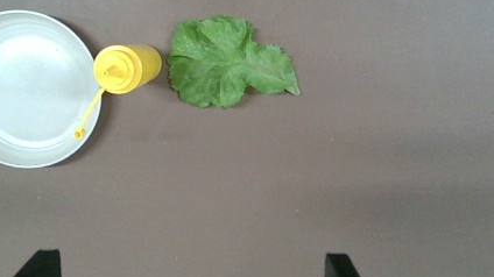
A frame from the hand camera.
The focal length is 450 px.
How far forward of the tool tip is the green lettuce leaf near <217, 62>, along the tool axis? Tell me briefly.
Around 0.395 metres forward.

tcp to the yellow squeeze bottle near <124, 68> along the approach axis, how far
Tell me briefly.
Around 0.268 metres forward.

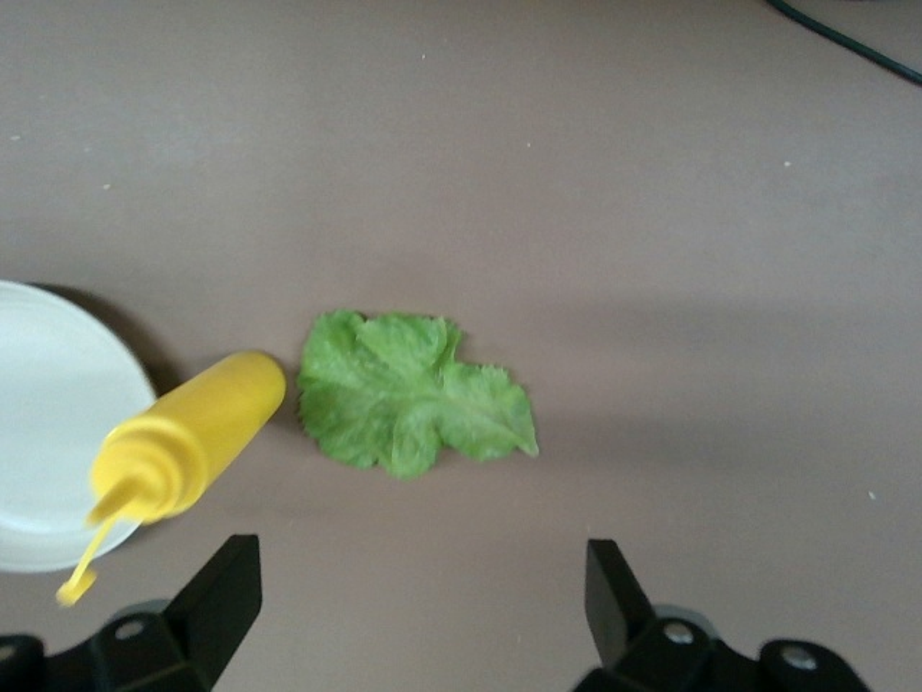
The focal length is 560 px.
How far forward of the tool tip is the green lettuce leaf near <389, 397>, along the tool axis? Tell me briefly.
Around 0.200 metres forward.

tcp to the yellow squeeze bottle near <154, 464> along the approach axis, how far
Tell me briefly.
Around 0.066 metres forward.

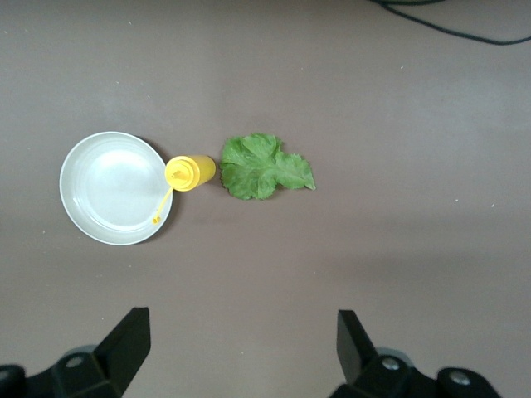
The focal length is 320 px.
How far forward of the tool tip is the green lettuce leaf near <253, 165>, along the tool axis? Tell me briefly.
Around 0.390 metres forward.

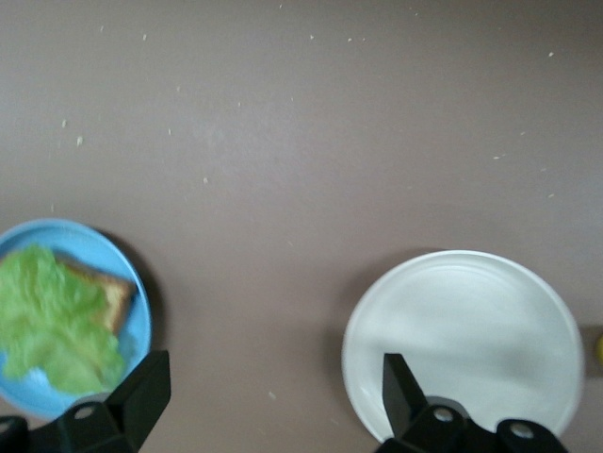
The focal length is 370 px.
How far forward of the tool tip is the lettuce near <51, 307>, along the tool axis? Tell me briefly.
Around 0.173 metres forward.

